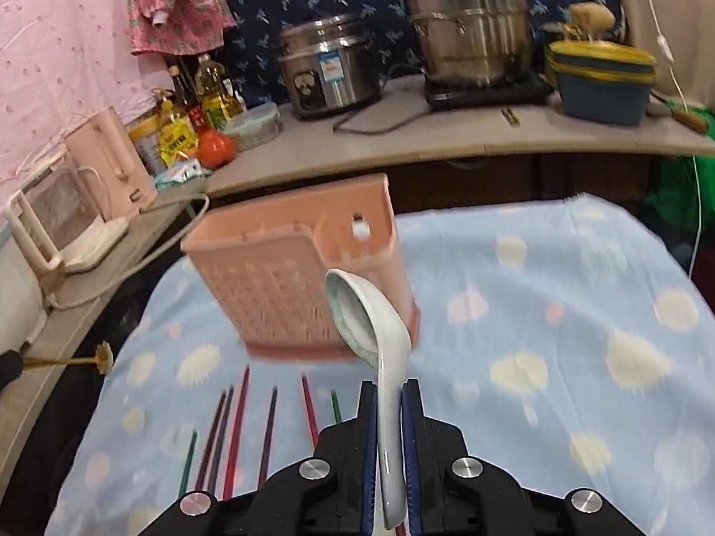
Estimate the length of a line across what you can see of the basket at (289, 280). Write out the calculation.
True span: about 15.9 cm
Edge pixels: (280, 193), (318, 358)
Span in the image = sqrt((318 - 280)^2 + (358 - 193)^2) = 169 px
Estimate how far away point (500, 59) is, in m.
0.679
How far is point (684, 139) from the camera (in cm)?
53.1
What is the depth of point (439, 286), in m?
0.404
